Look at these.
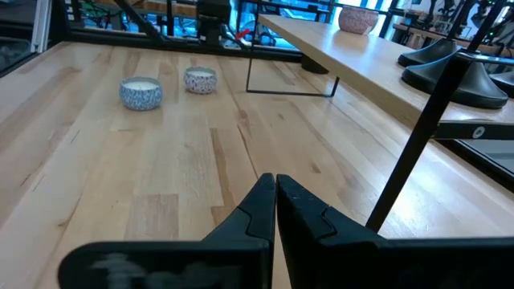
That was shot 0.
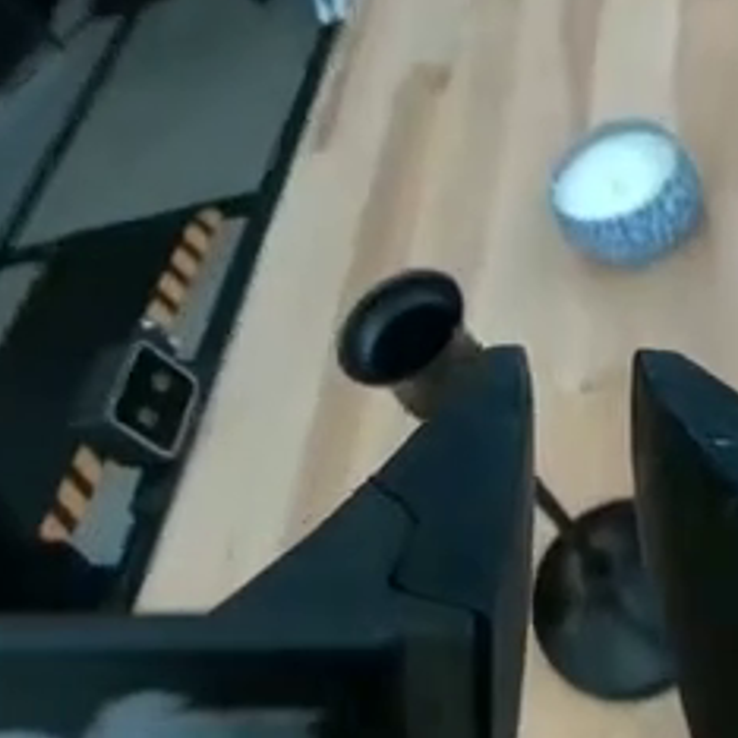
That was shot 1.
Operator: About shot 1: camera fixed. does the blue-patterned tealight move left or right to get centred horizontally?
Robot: Left
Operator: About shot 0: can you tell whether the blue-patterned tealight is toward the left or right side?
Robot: Left
